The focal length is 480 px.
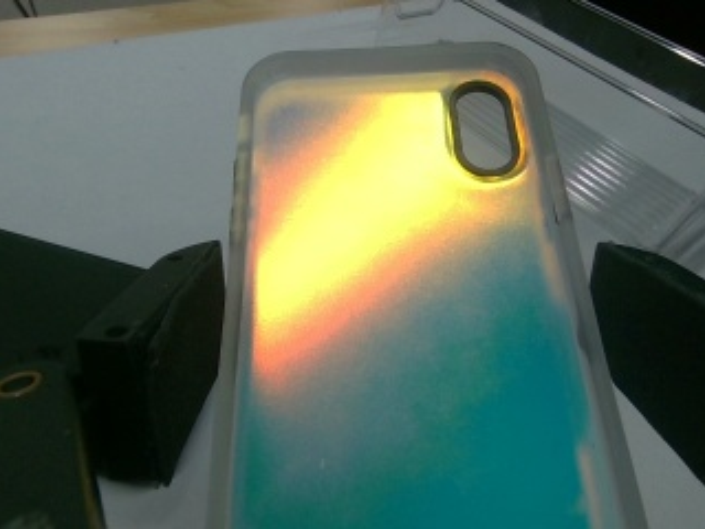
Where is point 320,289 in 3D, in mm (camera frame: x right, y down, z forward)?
(-6, 5, 90)

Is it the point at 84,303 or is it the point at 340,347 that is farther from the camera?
the point at 84,303

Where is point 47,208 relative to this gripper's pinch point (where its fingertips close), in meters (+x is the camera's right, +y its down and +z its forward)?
(-0.155, -0.029, 0.114)

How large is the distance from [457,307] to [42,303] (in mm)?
165

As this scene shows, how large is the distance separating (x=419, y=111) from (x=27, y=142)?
0.784 feet

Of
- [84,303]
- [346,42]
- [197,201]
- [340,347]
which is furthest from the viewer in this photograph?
[346,42]

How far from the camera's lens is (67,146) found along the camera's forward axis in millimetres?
257

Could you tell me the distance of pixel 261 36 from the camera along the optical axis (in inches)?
14.86

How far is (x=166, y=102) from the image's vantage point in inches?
11.76

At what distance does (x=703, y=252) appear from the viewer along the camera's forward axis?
0.280 meters

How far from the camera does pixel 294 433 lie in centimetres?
7.9

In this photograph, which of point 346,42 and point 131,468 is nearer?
point 131,468

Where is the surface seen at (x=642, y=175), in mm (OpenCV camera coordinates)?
(195, -60, 318)

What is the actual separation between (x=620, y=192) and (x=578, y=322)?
0.261 metres

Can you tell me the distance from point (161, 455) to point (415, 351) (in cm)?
4.3

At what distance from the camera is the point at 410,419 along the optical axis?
0.079 m

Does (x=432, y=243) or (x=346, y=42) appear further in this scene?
(x=346, y=42)

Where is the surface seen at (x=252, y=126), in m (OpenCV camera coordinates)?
(-0.022, -0.031, 0.107)

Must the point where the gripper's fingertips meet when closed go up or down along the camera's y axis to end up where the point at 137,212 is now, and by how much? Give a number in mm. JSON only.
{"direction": "up", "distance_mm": 27}

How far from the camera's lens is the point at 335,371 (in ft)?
0.273

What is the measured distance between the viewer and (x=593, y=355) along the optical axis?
0.082 meters

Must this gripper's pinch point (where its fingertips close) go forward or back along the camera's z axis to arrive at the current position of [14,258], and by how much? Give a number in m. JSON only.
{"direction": "forward", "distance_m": 0.080}

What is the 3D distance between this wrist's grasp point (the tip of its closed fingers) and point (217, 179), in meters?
0.175

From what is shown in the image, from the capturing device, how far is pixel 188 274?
3.27 inches

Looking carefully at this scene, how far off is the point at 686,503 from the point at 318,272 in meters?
0.182

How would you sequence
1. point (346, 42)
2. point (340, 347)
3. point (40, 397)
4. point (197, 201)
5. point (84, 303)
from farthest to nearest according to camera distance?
point (346, 42)
point (197, 201)
point (84, 303)
point (340, 347)
point (40, 397)

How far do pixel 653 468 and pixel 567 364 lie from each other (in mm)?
146
